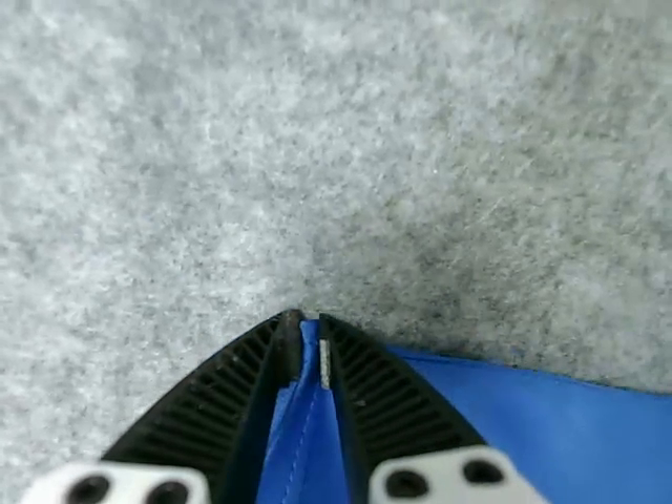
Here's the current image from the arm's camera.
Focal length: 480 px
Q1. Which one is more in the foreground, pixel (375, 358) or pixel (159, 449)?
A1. pixel (159, 449)

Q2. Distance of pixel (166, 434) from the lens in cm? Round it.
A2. 9 cm

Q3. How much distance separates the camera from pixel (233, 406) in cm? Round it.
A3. 9 cm

